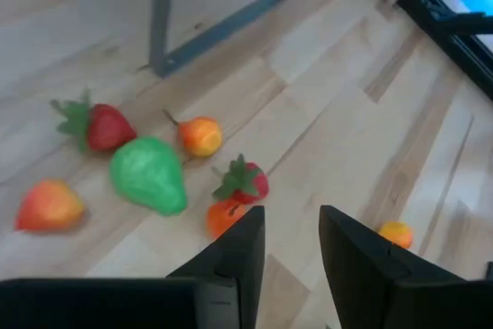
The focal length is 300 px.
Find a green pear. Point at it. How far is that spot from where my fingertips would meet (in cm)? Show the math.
Where the fingertips would meet: pixel (296, 219), depth ≈ 11.0 cm
Green pear: pixel (146, 168), depth ≈ 19.8 cm
Forward = object depth - fingertip depth = 19.8 - 11.0 = 8.8 cm
Right of the fingertips ≈ -9.2 cm
Down from the fingertips ≈ -1.8 cm
Total distance = √(forward² + right² + down²) = √(8.8² + (-9.2)² + (-1.8)²) = 12.9 cm
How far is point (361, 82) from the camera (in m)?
0.36
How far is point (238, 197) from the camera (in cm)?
21.5
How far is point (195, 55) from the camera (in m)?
0.27
